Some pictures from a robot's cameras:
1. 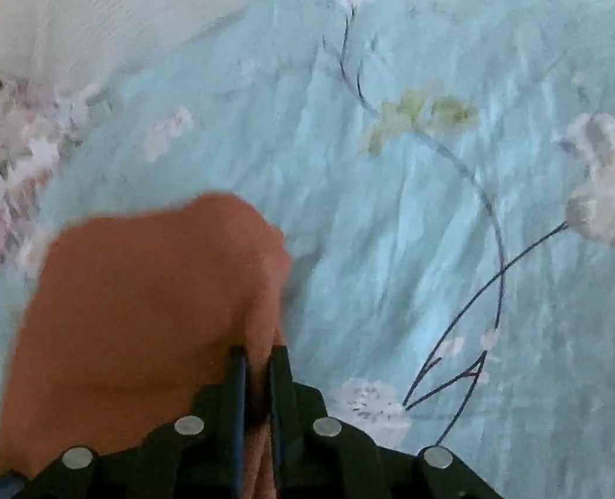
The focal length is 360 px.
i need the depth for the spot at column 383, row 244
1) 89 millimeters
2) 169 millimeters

2

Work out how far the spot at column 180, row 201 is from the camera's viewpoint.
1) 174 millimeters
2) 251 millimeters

2

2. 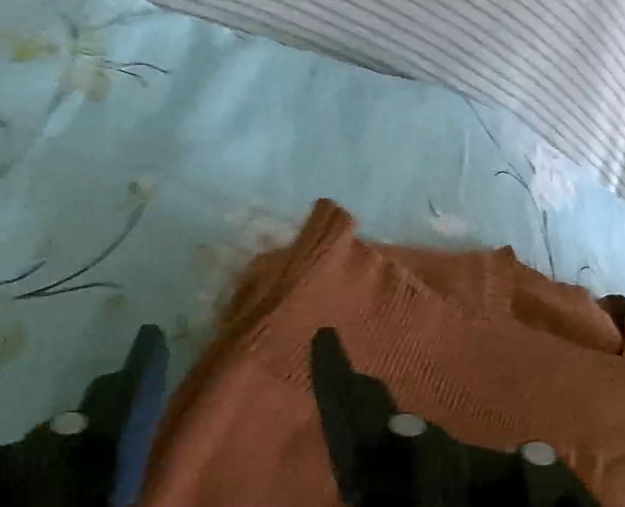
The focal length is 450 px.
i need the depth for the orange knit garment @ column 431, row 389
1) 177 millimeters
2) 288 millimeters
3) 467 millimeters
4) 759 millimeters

1

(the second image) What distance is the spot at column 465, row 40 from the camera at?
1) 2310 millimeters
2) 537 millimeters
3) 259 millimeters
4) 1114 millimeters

3

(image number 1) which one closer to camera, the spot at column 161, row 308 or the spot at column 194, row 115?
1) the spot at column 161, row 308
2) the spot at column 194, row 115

1

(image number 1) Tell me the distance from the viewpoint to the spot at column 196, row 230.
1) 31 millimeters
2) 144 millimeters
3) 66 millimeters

2

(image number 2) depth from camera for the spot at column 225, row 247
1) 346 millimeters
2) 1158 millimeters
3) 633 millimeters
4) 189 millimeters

4

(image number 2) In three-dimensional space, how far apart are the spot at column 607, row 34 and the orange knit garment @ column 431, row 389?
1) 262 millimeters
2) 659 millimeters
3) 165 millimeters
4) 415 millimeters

1

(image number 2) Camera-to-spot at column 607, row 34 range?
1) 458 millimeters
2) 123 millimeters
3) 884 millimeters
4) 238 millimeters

4

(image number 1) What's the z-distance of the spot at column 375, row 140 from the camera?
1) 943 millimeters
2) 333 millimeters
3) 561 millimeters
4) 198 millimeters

4

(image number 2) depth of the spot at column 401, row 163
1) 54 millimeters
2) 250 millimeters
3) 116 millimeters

2

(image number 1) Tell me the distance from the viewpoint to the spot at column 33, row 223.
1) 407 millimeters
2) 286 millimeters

1

